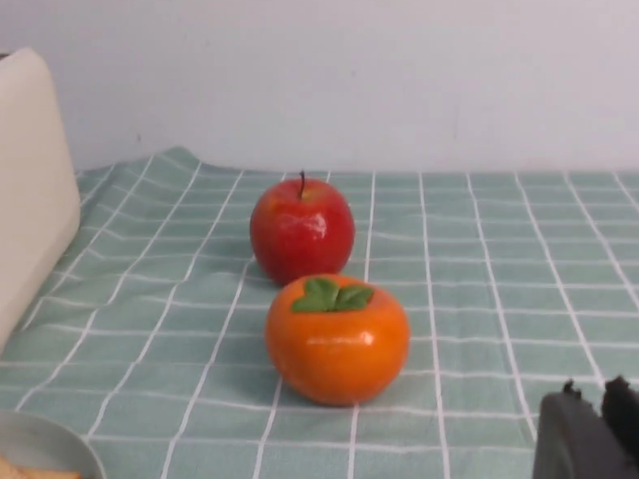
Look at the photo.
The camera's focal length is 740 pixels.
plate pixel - <34, 445>
